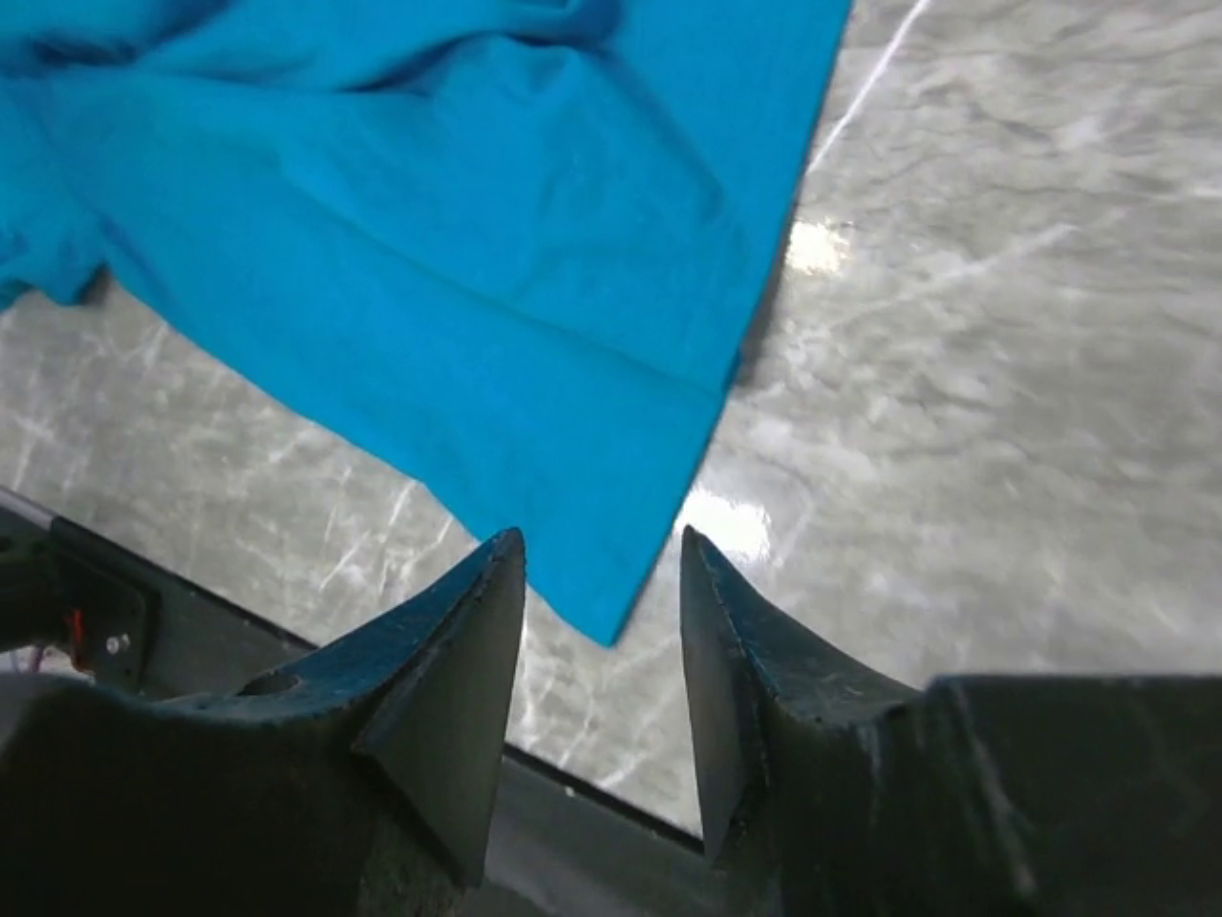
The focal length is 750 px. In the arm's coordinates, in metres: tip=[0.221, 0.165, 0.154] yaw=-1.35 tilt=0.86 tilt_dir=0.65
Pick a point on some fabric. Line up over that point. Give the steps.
Fabric: at (472, 228)
Where the gripper would land: (793, 460)
Gap right in the picture ≈ -0.137 m
Gap up in the picture ≈ 0.094 m
Picture right, in the arm's axes = (cos(yaw), sin(yaw)) = (cos(-1.35), sin(-1.35)) = (0.219, -0.976)
Picture up, in the arm's axes = (-sin(yaw), cos(yaw)) = (0.976, 0.219)
Move = gap right × picture right + gap up × picture up = -0.137 × (0.219, -0.976) + 0.094 × (0.976, 0.219) = (0.062, 0.154) m
Target = tip + move = (0.221, 0.165) + (0.062, 0.154) = (0.283, 0.319) m
Distance to move = √(0.062² + 0.154²) = 0.166 m
Lined up to begin with (within 0.02 m)? 0.166 ≥ 0.02, so no
